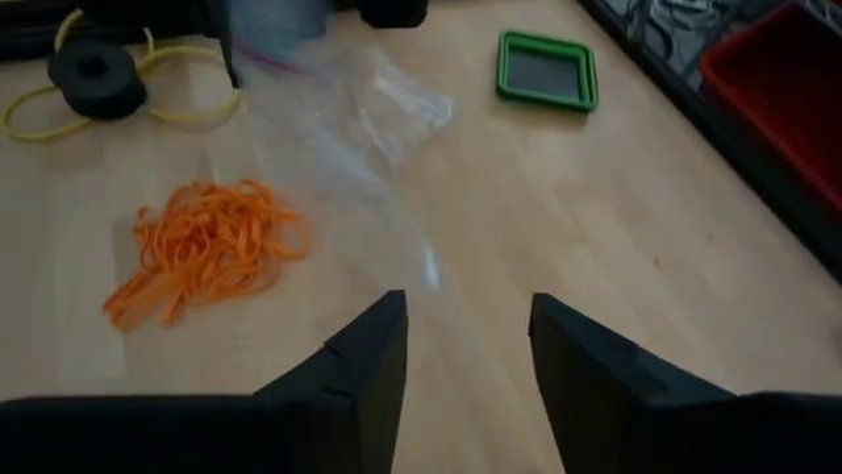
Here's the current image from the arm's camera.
Query: Hey, how wide's the black disc? [centimeters]
Result: 6.9 cm
Query: Give the depth of the black disc relative to the camera. [centimeters]
Result: 39.4 cm
